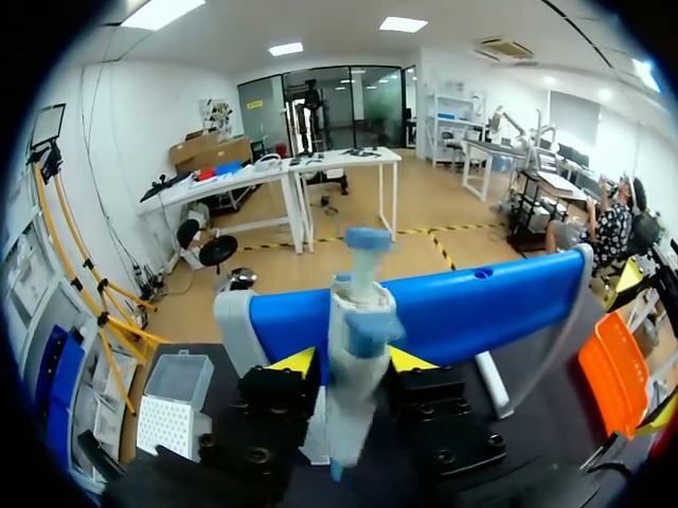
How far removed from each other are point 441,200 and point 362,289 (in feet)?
9.353

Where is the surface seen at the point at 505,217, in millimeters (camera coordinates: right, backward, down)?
(1893, -2216, -576)

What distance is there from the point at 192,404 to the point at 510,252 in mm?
2307

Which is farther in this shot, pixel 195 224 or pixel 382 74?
pixel 382 74

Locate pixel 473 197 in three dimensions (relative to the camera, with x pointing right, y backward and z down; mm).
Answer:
(1675, -2642, -920)

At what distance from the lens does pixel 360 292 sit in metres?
0.086

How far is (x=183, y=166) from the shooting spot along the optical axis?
2133mm

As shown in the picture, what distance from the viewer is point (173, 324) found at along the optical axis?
4.364 feet

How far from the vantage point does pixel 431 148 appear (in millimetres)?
3778

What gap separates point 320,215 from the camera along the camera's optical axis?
2.414 m

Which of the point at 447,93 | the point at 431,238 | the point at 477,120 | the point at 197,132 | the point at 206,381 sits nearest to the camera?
the point at 206,381

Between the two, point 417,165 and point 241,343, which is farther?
point 417,165

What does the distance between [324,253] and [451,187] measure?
2235 millimetres

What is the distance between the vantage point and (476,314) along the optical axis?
12.0cm

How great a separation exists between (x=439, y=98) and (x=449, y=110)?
318 mm

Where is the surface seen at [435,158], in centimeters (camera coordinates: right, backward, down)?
(164.3, -373.7, -204.2)

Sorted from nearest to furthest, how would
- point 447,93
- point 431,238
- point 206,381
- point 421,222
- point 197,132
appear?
point 206,381 → point 431,238 → point 421,222 → point 197,132 → point 447,93

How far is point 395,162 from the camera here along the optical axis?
1.471 meters

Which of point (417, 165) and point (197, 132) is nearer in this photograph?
point (197, 132)

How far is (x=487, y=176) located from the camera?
2.342m

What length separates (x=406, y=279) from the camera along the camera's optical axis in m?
0.118

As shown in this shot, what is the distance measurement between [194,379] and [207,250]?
4.515 ft

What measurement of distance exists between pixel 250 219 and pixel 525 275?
2790mm
